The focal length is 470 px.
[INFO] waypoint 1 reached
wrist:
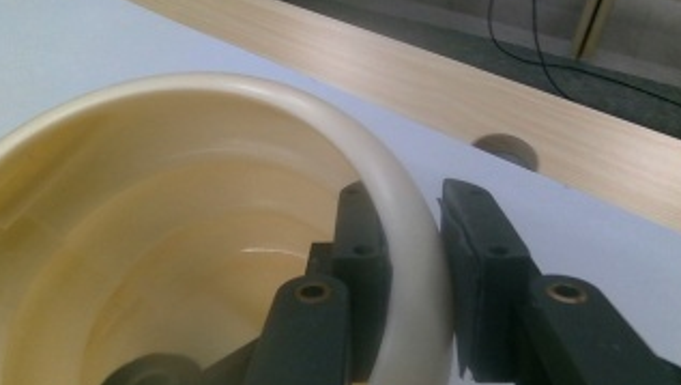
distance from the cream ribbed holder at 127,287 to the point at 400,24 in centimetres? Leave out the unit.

158

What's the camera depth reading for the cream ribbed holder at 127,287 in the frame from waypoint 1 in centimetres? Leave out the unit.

17

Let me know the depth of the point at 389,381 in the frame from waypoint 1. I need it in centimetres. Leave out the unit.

7

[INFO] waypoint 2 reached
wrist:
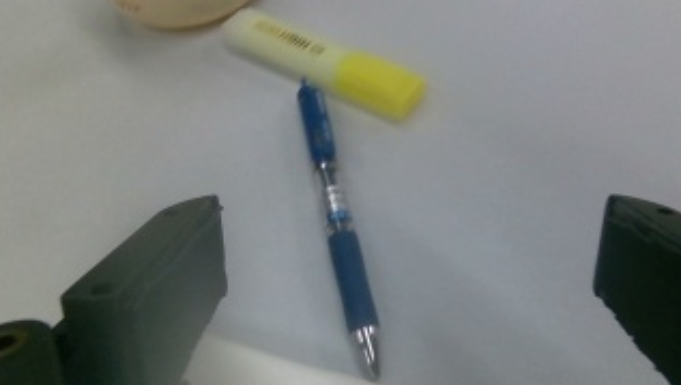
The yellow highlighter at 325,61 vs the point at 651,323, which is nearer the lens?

point at 651,323

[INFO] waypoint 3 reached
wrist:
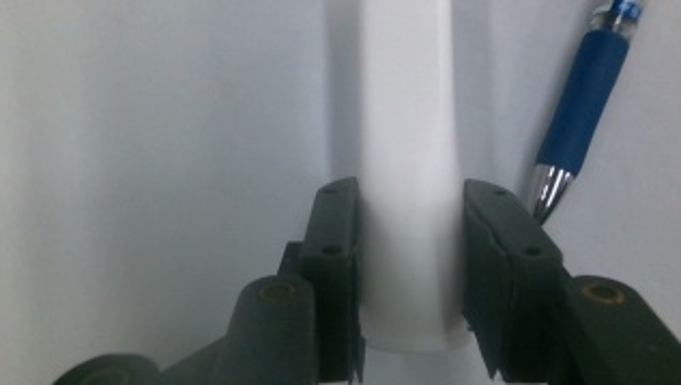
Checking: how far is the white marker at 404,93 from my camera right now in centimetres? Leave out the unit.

9

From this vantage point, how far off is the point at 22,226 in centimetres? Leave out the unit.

12

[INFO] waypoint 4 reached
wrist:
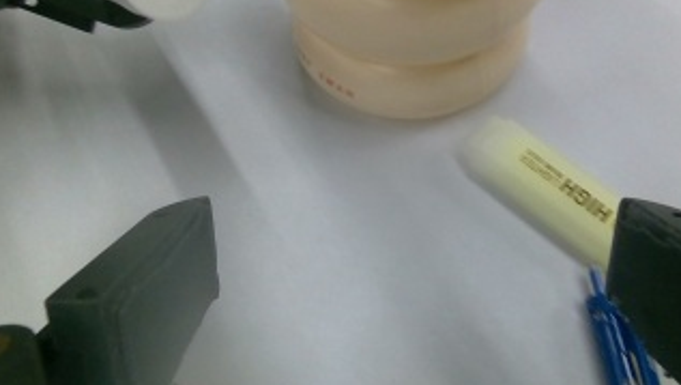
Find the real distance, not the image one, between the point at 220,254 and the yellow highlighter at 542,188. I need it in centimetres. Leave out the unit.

12

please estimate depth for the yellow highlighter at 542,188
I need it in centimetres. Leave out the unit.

16

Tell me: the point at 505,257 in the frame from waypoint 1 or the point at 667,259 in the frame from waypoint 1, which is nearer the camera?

point at 505,257 in the frame from waypoint 1

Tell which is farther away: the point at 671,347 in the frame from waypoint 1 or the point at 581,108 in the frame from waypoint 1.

point at 581,108 in the frame from waypoint 1

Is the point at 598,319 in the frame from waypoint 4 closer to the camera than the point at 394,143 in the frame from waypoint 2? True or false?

true

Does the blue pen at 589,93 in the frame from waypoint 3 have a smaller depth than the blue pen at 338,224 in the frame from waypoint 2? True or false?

true

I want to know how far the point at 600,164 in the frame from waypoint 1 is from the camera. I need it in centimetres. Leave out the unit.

32

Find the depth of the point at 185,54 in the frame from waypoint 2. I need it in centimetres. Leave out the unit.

27

